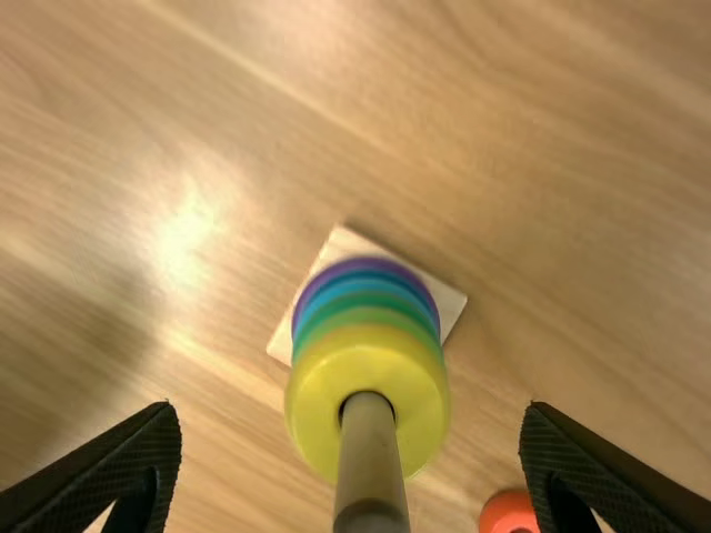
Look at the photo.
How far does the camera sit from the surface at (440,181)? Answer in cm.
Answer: 24.9
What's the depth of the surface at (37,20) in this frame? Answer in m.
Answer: 0.244
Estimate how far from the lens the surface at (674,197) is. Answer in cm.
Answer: 24.7
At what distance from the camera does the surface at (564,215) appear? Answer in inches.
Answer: 9.8
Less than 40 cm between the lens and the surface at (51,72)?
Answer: Yes.
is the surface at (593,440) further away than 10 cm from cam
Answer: No.
